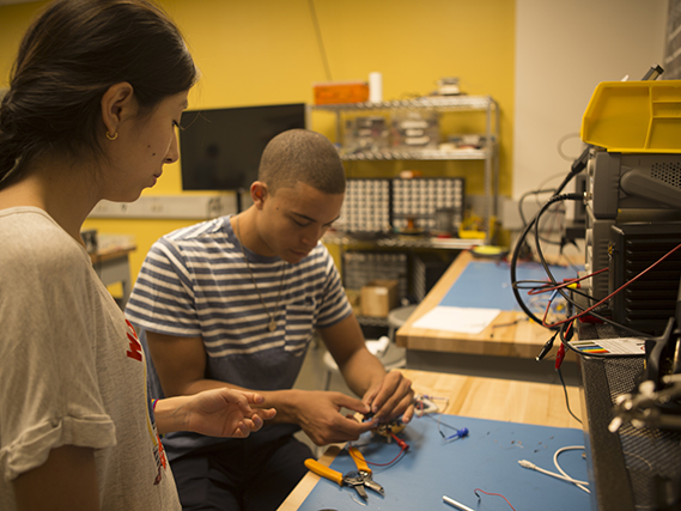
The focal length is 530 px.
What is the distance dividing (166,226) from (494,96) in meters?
2.79

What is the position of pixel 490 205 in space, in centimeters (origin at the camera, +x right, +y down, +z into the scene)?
(97, -33, 345)

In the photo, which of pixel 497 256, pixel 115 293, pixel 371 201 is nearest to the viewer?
pixel 497 256

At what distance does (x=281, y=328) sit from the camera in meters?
1.35

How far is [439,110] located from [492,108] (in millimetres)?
343

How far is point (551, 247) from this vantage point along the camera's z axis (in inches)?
123

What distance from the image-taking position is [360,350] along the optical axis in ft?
4.92

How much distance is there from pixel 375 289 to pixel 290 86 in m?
1.70

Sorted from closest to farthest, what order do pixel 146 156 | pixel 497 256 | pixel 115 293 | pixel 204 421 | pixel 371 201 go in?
pixel 146 156 < pixel 204 421 < pixel 497 256 < pixel 371 201 < pixel 115 293

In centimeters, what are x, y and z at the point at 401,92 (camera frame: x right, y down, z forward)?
(42, -114, 370)

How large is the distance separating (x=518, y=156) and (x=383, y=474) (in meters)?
2.82

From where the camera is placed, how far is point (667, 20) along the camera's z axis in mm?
2500

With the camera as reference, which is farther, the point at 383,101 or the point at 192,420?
the point at 383,101

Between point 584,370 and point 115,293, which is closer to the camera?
point 584,370

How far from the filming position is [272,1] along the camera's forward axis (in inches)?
154

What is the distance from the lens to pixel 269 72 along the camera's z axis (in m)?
4.02

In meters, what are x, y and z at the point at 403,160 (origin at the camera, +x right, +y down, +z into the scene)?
(0.44, -0.66, 3.71)

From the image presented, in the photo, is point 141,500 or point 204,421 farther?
point 204,421

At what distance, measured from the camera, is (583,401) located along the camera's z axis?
0.73m

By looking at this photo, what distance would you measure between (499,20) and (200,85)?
2988mm

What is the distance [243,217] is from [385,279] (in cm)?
240

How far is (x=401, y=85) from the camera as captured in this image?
3700 millimetres

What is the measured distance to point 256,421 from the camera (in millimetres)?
907
